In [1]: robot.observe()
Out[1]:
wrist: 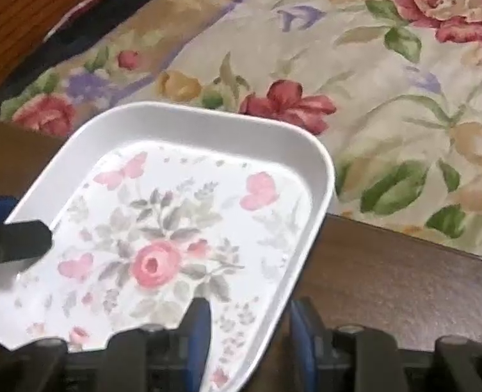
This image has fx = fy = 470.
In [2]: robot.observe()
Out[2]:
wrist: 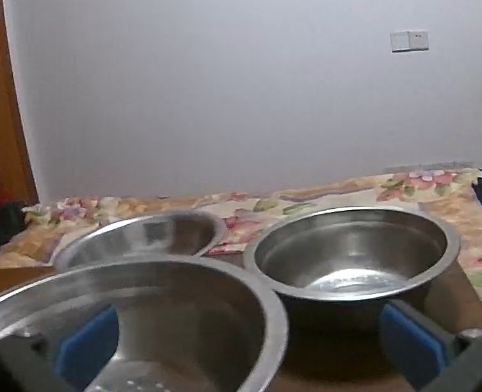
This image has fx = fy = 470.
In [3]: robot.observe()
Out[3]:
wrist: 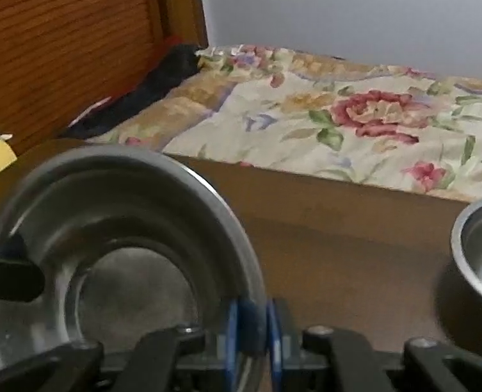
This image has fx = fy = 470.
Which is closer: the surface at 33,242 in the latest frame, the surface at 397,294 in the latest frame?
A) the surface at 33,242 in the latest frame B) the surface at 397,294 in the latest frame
A)
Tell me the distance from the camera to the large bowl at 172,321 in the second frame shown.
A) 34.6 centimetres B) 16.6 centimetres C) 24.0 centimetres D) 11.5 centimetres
C)
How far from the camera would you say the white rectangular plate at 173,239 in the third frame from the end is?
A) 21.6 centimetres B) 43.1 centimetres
A)
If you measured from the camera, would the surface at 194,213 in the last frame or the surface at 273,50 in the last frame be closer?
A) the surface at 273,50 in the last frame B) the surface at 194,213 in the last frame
B)
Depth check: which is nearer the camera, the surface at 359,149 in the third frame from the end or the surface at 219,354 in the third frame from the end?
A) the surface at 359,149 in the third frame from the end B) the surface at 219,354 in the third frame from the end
B)
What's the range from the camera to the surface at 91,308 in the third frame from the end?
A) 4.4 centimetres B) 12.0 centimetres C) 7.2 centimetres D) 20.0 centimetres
D)
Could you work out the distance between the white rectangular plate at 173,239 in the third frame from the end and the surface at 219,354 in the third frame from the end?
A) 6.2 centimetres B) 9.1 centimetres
A)
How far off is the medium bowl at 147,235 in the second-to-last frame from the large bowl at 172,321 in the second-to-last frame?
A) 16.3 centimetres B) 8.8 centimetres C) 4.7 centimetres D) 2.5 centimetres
A)
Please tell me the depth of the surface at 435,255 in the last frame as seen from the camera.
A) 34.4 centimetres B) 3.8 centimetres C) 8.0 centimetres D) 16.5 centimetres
A)
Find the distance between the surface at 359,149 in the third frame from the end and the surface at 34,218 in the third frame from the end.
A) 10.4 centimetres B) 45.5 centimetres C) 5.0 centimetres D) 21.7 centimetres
B)
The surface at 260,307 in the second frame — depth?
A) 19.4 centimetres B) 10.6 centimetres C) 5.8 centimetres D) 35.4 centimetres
A)
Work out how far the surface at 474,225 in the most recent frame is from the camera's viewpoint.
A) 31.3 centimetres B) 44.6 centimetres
A)
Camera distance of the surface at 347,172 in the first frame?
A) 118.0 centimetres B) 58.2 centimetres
B)
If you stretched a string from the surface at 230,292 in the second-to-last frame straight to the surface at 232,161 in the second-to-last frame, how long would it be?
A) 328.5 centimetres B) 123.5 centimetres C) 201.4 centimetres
C)
